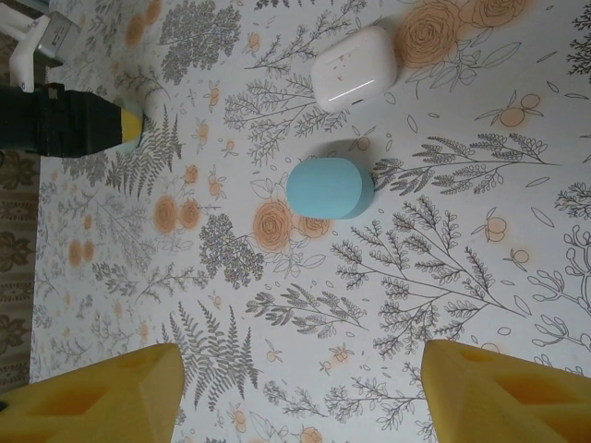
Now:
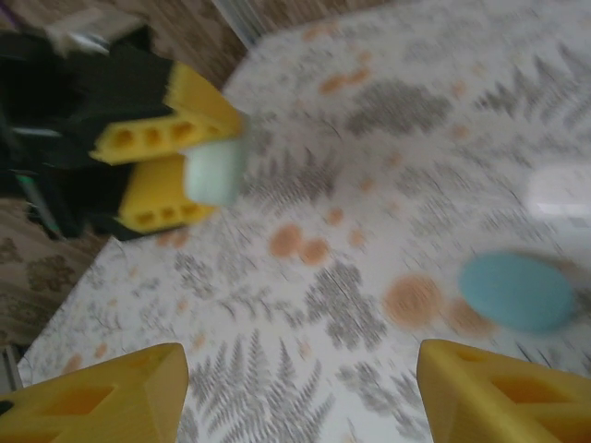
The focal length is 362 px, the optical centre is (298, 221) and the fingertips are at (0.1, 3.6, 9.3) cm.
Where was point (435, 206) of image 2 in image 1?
[260, 129]
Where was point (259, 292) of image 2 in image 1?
[167, 269]
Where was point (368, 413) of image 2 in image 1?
[276, 328]
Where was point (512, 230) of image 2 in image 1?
[320, 126]
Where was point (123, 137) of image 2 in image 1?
out of view
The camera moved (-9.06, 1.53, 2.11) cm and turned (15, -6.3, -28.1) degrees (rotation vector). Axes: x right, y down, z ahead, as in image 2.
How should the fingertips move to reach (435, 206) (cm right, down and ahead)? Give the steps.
Match in image 1: (260, 129)
Lens distortion: small
With the camera's turn undone = (260, 129) rotated by (-15, 6.3, 28.1) degrees = (323, 225)
Disparity in x = 323 - 435 = -112 px
Pixels from centre = 323 - 298 = 25 px
Depth = (focal length * move right - pixels from centre * move ahead) / disparity = (362 * (-9.06) - 25 * 2.11) / (-112) = (-3279.72 - 52.75) / (-112) = -3332.47 / (-112) = 29.8 cm
Right of the camera = (x - centre x) * depth / focal length = (435 - 298) * 29.8 / 362 = 11.3 cm
Down from the camera = (y - centre y) * depth / focal length = (206 - 221) * 29.8 / 362 = -1.2 cm
Offset = (right, down, depth) - fingertips = (11.3, -1.2, 29.8) - (0.1, 3.6, 9.3) = (11.2, -4.8, 20.5) cm
Between the fingers? no
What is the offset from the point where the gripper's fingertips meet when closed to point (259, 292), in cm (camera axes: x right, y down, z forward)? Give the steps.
Match in image 1: (167, 269)
Lens distortion: small
With the camera's turn undone = (167, 269) rotated by (-15, 6.3, 28.1) degrees = (174, 303)
Disparity in x = 174 - 259 = -85 px
Pixels from centre = 174 - 298 = -124 px
Depth = (focal length * move right - pixels from centre * move ahead) / disparity = (362 * (-9.06) - (-124) * 2.11) / (-85) = (-3279.72 - (-261.64)) / (-85) = -3018.08 / (-85) = 35.5 cm
Right of the camera = (x - centre x) * depth / focal length = (259 - 298) * 35.5 / 362 = -3.8 cm
Down from the camera = (y - centre y) * depth / focal length = (292 - 221) * 35.5 / 362 = 7.0 cm
Offset = (right, down, depth) - fingertips = (-3.8, 7.0, 35.5) - (0.1, 3.6, 9.3) = (-3.9, 3.4, 26.2) cm
Between the fingers? no
